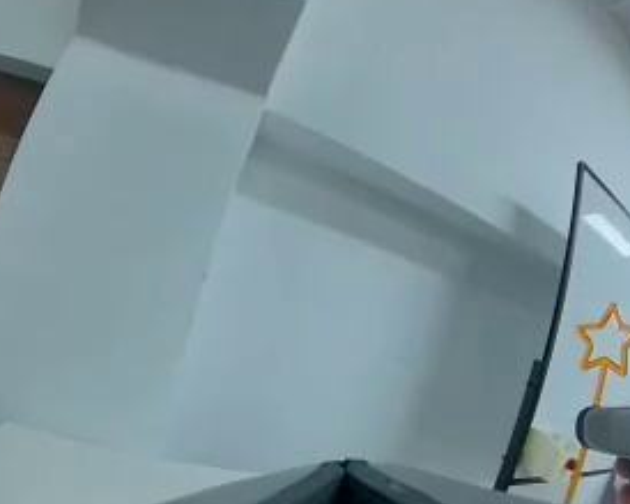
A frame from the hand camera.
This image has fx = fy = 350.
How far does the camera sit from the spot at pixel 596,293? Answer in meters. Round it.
0.82
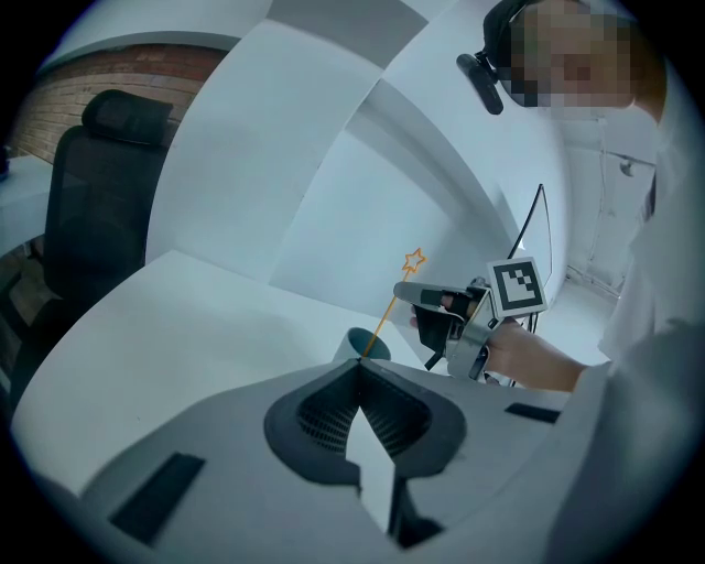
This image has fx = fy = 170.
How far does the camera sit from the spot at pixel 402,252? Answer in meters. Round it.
0.76
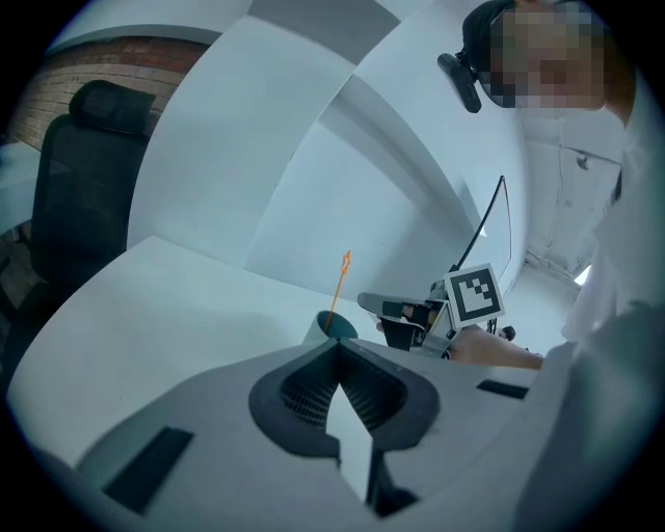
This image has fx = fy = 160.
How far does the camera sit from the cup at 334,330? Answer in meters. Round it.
0.27
